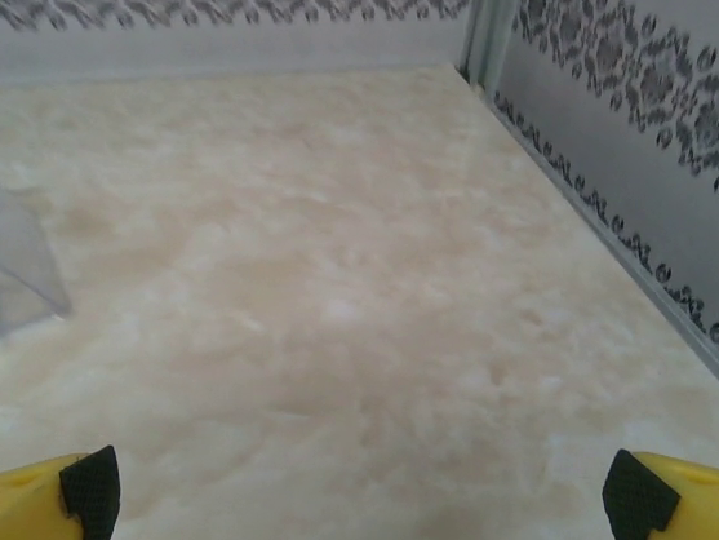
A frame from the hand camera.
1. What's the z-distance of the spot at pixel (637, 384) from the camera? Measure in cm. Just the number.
26.0
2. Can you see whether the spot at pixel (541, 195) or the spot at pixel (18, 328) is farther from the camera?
spot at pixel (541, 195)
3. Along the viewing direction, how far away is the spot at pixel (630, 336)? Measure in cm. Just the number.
28.3
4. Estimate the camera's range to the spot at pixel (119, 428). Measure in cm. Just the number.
22.6
